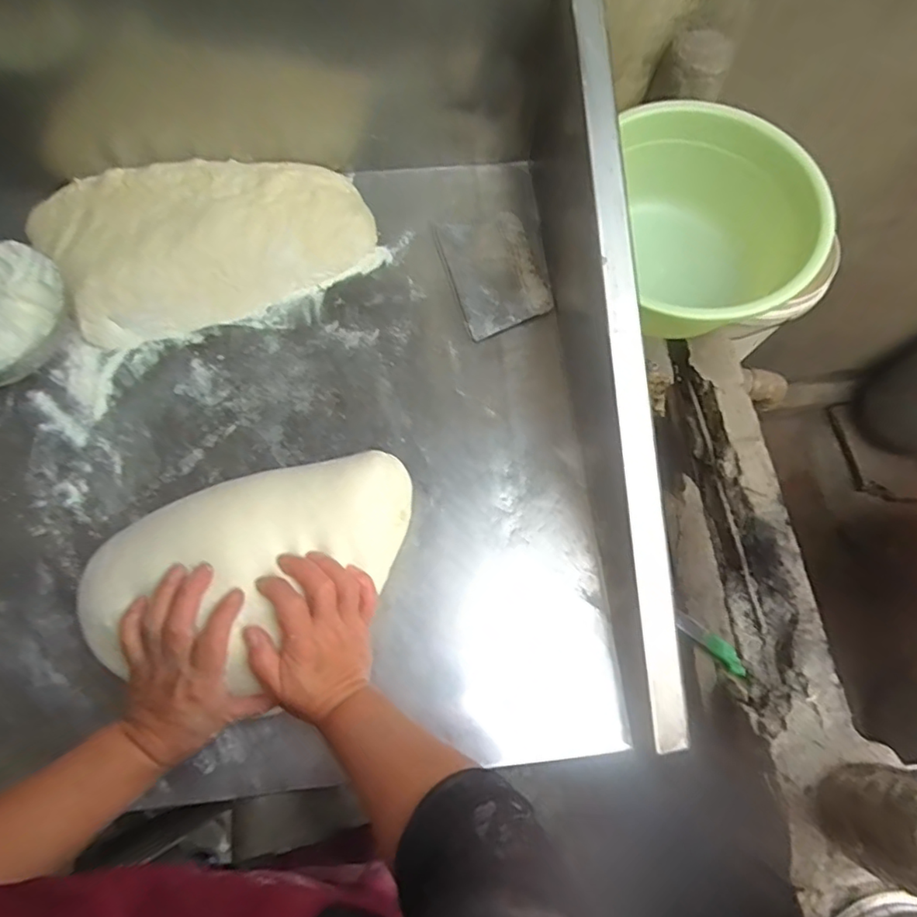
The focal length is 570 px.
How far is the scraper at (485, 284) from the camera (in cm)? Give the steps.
Edges: (443, 223), (486, 339)
Actual span ≈ 15.2 cm
Span in pixels = √((486 - 443)² + (339 - 223)²) = 124 px
Depth = focal length × actual span / span in pixels = 570 × 15.2 / 124 = 69.9 cm
